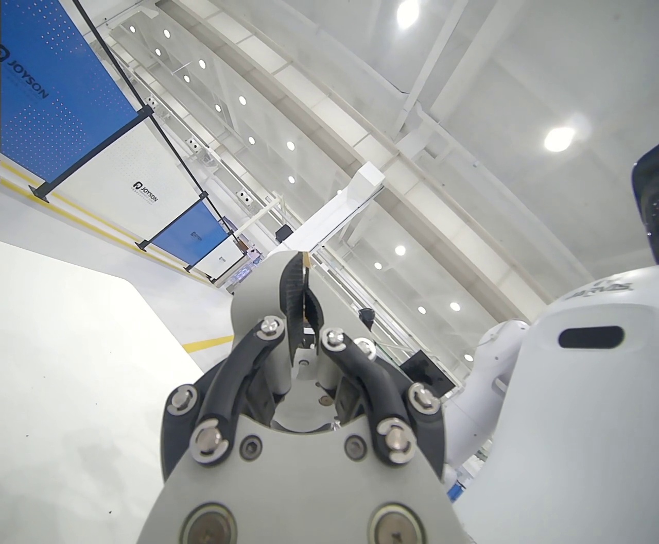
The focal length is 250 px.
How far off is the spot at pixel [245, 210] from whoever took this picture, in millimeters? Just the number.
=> 6555
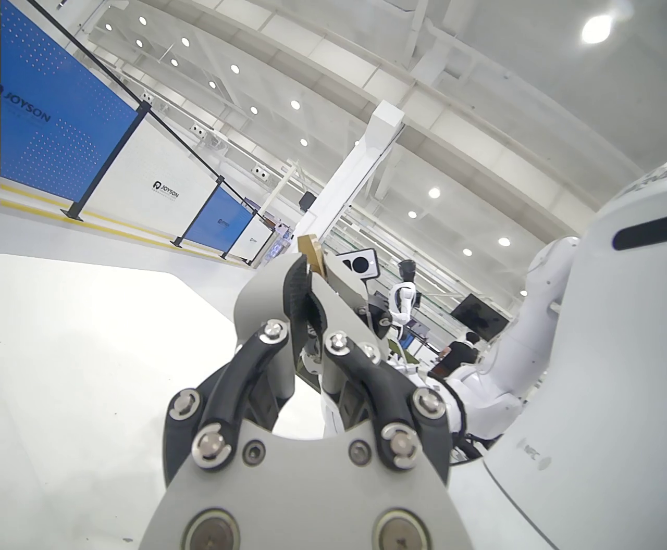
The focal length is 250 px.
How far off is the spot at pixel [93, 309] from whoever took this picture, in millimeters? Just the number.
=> 394
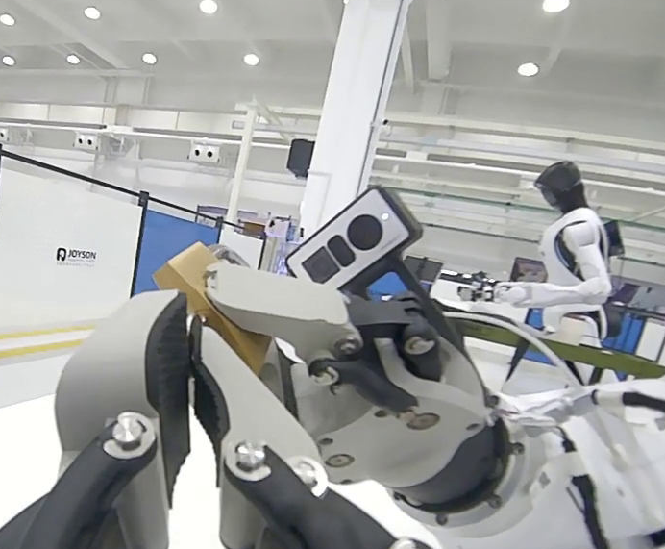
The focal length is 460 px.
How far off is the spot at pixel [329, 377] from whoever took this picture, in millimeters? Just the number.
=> 155
